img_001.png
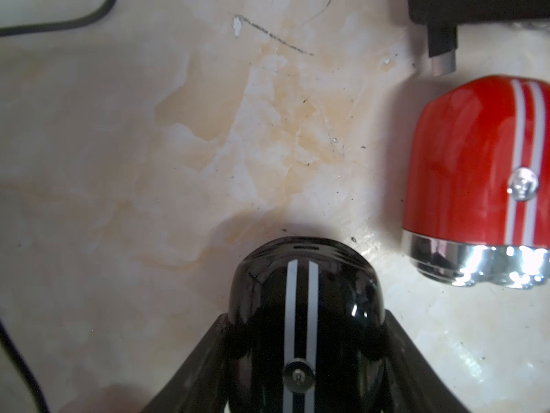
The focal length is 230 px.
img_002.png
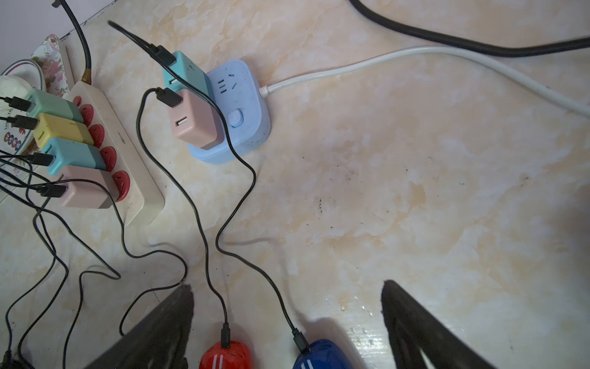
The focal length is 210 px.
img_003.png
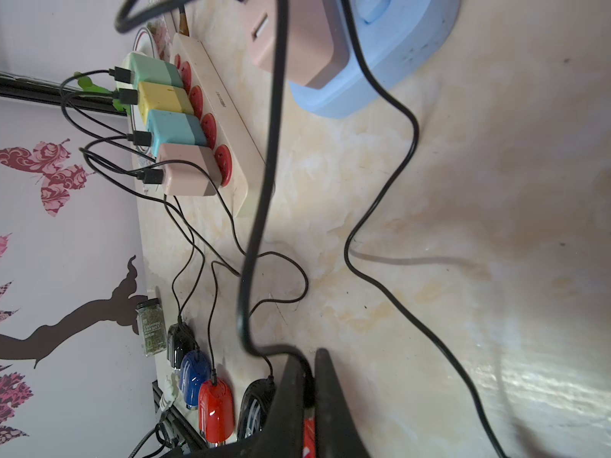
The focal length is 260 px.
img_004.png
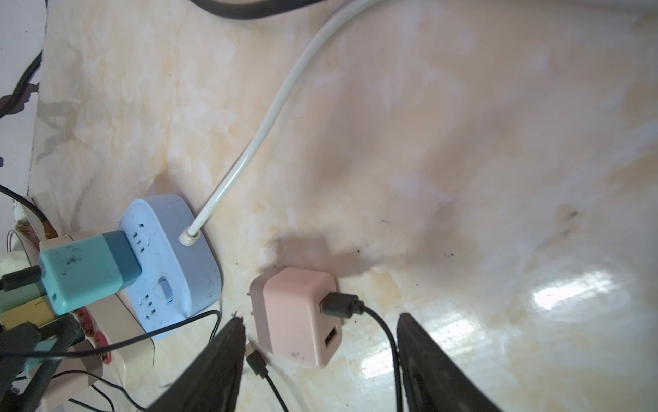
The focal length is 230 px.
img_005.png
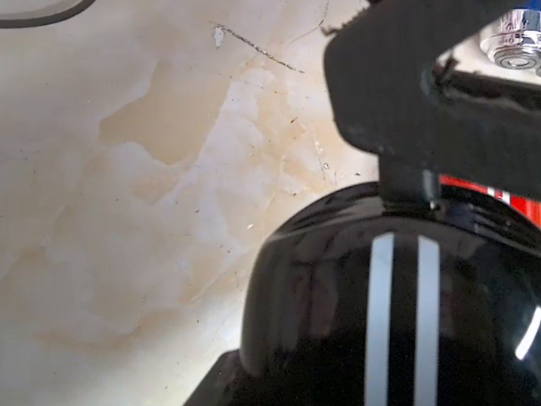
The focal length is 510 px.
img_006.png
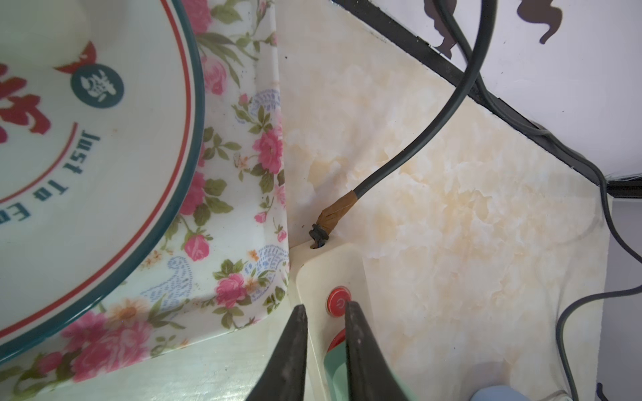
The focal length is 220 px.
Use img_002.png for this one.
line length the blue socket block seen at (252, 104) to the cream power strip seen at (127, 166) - 18.7 cm
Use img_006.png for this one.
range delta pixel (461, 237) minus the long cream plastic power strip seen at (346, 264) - 9.8 cm
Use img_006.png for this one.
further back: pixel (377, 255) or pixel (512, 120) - Pixel (512, 120)
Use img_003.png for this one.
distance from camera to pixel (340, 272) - 19.1 cm
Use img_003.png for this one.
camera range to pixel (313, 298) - 21.5 cm
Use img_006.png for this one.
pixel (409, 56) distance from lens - 20.1 cm
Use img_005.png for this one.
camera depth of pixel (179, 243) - 18.6 cm
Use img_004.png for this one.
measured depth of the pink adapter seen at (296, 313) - 12.2 cm
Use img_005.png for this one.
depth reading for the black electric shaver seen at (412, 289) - 7.3 cm
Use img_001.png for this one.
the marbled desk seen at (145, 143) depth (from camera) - 10.2 cm
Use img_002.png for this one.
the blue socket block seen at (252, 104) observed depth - 22.3 cm
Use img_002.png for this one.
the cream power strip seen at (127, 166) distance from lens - 26.9 cm
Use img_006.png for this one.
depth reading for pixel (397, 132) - 19.6 cm
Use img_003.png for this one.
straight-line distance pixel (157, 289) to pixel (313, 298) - 52.1 cm
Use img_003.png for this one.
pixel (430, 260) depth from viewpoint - 14.2 cm
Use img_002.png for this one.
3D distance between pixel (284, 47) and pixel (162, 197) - 24.2 cm
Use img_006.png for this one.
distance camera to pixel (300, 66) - 15.6 cm
